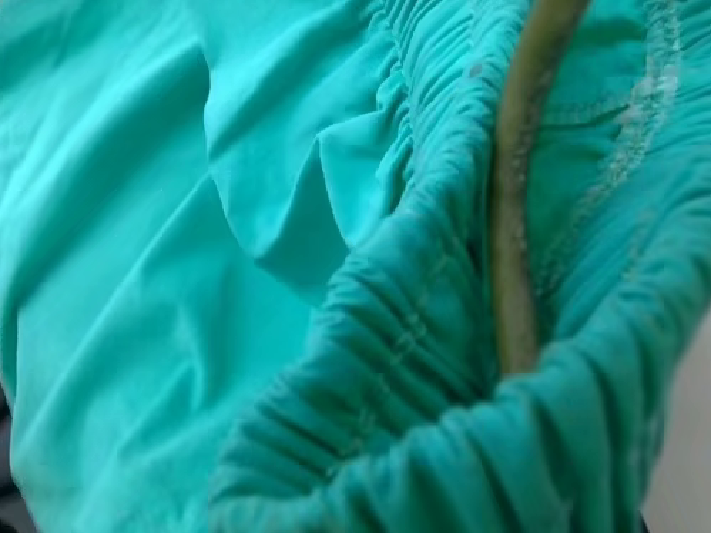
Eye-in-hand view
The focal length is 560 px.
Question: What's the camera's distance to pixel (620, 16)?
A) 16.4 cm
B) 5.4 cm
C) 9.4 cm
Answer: C

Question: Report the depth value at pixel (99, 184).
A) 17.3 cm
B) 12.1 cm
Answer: A

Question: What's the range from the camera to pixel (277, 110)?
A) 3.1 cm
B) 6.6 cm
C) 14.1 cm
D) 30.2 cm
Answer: C

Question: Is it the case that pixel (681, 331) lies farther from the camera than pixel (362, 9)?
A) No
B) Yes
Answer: A

